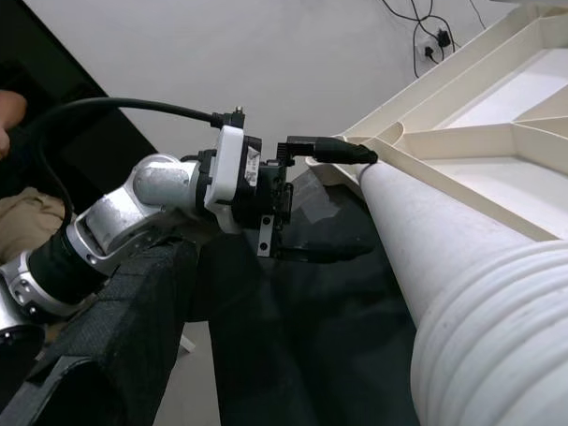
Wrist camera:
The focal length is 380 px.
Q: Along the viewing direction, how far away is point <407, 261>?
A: approx. 0.184 m
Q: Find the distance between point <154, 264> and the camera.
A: approx. 0.085 m
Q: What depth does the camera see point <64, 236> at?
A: approx. 0.318 m
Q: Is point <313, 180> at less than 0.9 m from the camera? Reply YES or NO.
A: YES
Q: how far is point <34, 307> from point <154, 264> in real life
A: approx. 0.303 m
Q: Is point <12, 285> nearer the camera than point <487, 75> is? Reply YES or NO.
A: YES
